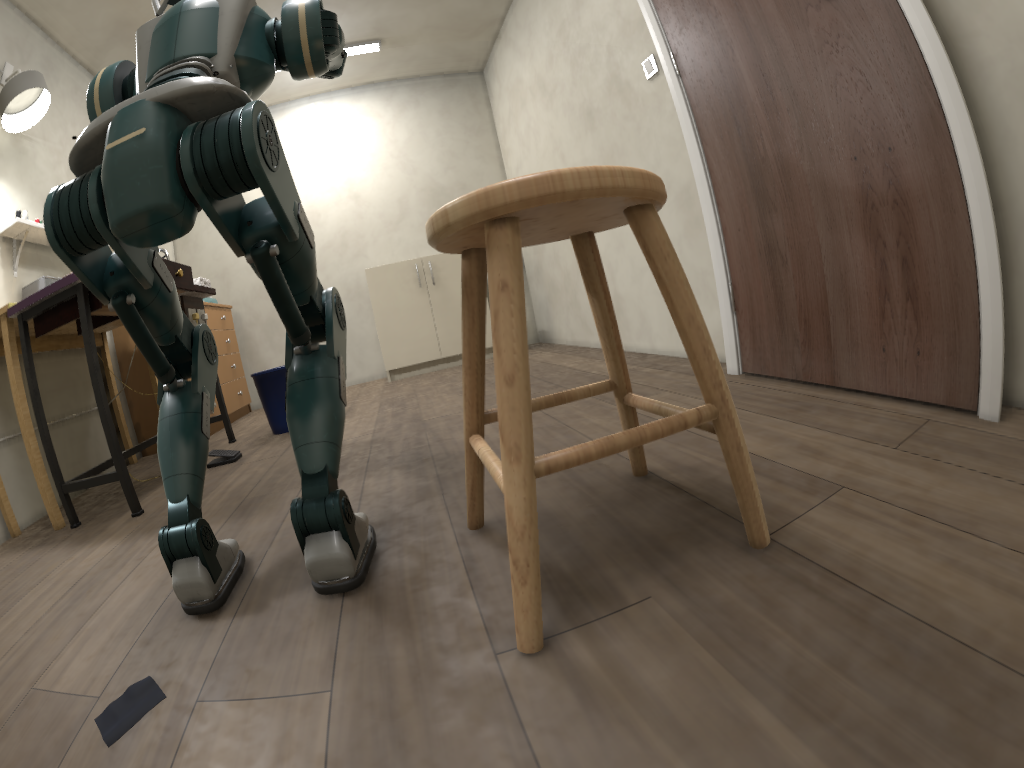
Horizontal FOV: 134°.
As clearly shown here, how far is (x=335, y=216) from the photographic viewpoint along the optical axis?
3060mm

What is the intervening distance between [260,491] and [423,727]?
965mm

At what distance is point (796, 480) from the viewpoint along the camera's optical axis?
0.58 metres

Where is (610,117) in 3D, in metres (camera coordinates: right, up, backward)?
(0.455, 1.232, -1.730)

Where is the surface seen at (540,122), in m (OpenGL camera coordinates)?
(0.182, 1.669, -2.447)

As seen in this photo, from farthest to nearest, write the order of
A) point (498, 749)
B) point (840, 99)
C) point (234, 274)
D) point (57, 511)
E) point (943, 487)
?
1. point (234, 274)
2. point (57, 511)
3. point (840, 99)
4. point (943, 487)
5. point (498, 749)

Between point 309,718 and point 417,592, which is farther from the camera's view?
point 417,592

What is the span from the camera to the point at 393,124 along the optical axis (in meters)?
3.07

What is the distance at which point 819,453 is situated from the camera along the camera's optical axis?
0.63 m

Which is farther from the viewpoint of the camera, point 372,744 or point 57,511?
point 57,511

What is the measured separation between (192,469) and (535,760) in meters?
0.65

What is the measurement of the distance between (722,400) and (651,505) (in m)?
0.26

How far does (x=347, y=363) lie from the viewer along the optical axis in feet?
10.60

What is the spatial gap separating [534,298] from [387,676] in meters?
3.26

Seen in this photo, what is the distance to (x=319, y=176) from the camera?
297.8 centimetres

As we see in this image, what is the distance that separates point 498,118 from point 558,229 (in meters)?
3.31

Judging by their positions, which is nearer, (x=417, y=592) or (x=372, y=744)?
(x=372, y=744)

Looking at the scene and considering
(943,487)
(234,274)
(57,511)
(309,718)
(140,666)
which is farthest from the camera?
(234,274)

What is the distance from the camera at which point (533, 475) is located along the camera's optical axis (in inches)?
15.50

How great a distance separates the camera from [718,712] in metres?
0.26

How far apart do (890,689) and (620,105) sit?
2065mm

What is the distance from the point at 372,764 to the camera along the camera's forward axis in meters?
0.26

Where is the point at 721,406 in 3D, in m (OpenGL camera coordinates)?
(0.229, -0.025, -0.441)
